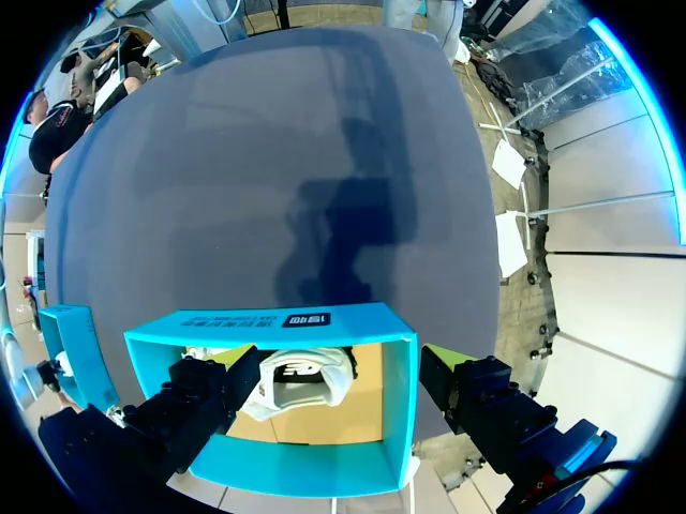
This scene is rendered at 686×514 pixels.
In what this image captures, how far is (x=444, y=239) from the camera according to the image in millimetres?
343

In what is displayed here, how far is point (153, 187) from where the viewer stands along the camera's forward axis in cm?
32.0

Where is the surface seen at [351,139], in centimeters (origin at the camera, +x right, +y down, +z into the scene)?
(1.6, -20.0, 33.3)

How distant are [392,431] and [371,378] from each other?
100 mm

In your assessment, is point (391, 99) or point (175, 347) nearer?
point (175, 347)

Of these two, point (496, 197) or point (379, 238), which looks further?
point (496, 197)

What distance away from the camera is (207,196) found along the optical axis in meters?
0.326

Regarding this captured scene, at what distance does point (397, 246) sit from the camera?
0.340m

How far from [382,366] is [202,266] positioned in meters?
0.344

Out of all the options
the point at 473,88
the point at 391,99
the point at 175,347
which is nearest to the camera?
the point at 175,347

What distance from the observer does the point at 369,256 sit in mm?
339

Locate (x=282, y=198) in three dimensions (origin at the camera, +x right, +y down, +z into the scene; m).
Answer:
(-0.090, -0.097, 0.331)

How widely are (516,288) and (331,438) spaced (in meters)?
1.429

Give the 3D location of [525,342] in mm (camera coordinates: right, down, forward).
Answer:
(1358, 591, 1179)

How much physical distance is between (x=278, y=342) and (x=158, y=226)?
0.345 meters

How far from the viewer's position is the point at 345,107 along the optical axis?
330 millimetres

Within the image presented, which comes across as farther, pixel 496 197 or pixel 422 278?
pixel 496 197

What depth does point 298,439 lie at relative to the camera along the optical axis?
1.110 feet

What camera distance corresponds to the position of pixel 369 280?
0.340m

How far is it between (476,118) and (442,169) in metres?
1.337

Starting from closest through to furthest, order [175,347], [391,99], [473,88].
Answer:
[175,347] < [391,99] < [473,88]

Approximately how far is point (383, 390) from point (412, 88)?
56.9 cm

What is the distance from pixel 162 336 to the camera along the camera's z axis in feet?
0.637
